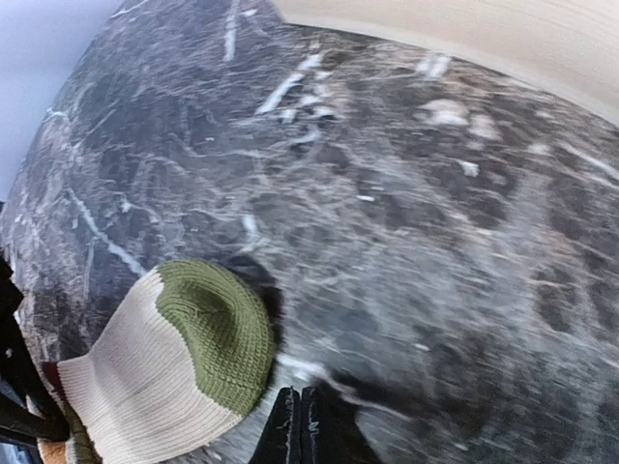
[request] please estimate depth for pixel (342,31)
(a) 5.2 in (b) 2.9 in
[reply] (a)
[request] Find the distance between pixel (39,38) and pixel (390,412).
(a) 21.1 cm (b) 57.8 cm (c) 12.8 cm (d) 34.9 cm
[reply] (b)
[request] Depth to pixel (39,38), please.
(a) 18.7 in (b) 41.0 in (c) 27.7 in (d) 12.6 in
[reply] (d)
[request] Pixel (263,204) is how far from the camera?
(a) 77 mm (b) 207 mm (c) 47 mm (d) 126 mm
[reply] (d)
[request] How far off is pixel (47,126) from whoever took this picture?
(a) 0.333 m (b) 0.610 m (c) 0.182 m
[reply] (a)
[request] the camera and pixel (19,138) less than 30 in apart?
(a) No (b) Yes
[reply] (b)
